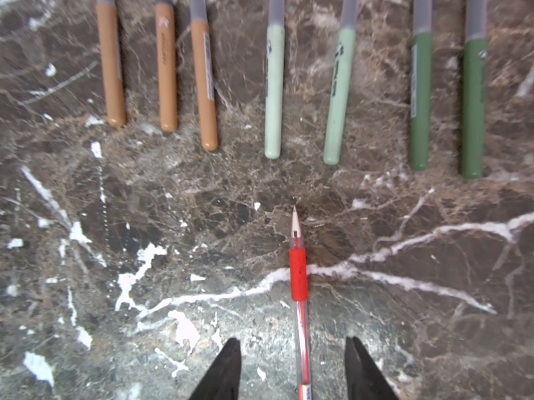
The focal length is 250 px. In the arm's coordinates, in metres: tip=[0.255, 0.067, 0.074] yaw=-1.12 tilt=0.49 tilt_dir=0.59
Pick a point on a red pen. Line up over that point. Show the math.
Red pen: pixel (297, 253)
Where the gripper would land: (306, 277)
Offset right in the picture: about -0.006 m
Offset up in the picture: about 0.014 m
Picture right, in the arm's axes = (cos(yaw), sin(yaw)) = (cos(-1.12), sin(-1.12)) = (0.436, -0.900)
Picture up, in the arm's axes = (-sin(yaw), cos(yaw)) = (0.900, 0.436)
Move = offset right * picture right + offset up * picture up = -0.006 * (0.436, -0.900) + 0.014 * (0.900, 0.436) = (0.010, 0.012) m
Goal = tip + move = (0.255, 0.067) + (0.010, 0.012) = (0.265, 0.079) m
Length of the move = sqrt(0.010^2 + 0.012^2) = 0.016 m
Lined up before moving (within 0.02 m)? 0.016 < 0.02, so yes
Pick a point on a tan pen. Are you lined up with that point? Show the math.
Tan pen: pixel (104, 39)
Where the gripper would land: (306, 277)
Offset right in the picture: about -0.139 m
Offset up in the picture: about 0.147 m
Picture right, in the arm's axes = (cos(yaw), sin(yaw)) = (cos(-1.12), sin(-1.12)) = (0.436, -0.900)
Picture up, in the arm's axes = (-sin(yaw), cos(yaw)) = (0.900, 0.436)
Move = offset right * picture right + offset up * picture up = -0.139 * (0.436, -0.900) + 0.147 * (0.900, 0.436) = (0.072, 0.189) m
Goal = tip + move = (0.255, 0.067) + (0.072, 0.189) = (0.327, 0.256) m
Length of the move = sqrt(0.072^2 + 0.189^2) = 0.202 m
Lined up (within 0.02 m)? 0.202 >= 0.02, so no
